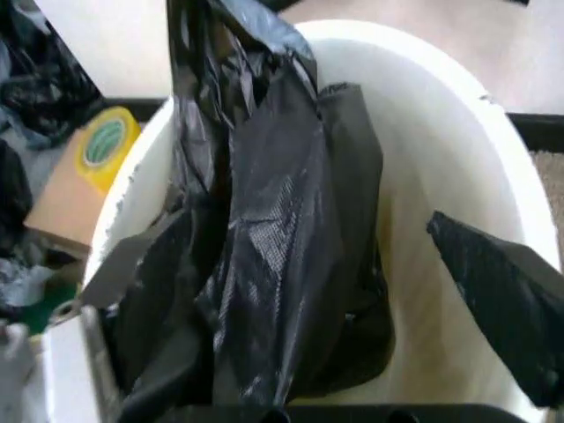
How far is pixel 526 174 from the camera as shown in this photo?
13.6cm

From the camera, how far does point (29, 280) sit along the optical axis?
0.41 meters

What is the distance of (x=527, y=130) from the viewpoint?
398 mm

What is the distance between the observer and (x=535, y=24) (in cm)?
31.7

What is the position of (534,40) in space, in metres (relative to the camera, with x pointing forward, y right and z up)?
(0.326, 0.290, 0.148)

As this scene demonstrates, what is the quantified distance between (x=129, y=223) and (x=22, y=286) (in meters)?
0.32

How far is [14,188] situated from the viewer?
0.61 m

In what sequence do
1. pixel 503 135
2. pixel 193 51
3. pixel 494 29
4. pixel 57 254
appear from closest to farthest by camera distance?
1. pixel 503 135
2. pixel 193 51
3. pixel 494 29
4. pixel 57 254

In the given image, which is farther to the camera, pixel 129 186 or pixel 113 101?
pixel 113 101

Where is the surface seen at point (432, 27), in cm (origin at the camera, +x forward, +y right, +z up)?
(35.0, 18.6, 17.0)

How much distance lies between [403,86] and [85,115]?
74.3 cm

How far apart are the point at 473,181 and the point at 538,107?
0.33m

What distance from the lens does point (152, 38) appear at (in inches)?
19.49

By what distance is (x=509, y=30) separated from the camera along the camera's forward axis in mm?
327

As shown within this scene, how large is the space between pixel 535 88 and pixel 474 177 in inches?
12.23

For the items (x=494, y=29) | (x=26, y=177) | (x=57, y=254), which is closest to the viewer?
(x=494, y=29)

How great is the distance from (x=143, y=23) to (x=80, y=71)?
1.178 ft

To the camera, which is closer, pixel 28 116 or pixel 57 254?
pixel 57 254

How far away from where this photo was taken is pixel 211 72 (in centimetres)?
20.9

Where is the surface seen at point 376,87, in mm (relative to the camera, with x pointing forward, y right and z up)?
(205, 69, 67)

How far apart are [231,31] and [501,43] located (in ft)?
1.08

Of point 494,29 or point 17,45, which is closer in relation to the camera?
point 494,29

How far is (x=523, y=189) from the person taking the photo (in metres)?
0.13
